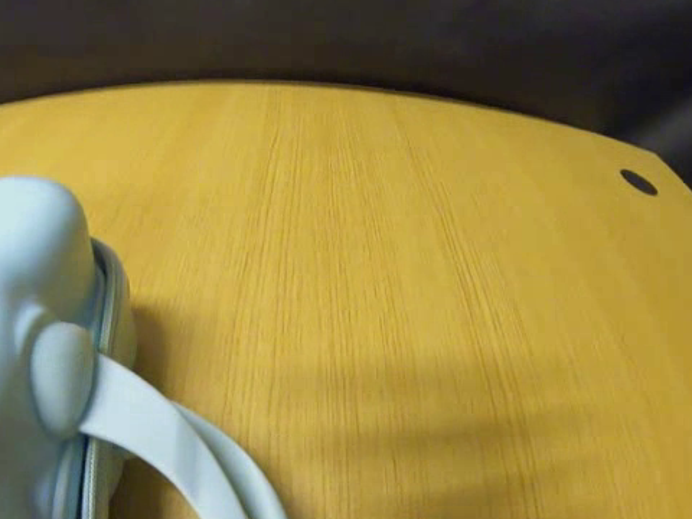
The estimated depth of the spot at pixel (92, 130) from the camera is forty-two centimetres.
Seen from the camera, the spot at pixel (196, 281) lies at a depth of twenty-seven centimetres.
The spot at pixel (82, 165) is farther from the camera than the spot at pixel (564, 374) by eleven centimetres.
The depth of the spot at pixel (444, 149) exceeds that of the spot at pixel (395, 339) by nineteen centimetres.
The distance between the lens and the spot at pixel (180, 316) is twenty-five centimetres.
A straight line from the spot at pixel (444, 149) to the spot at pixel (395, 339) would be twenty-seven centimetres long.
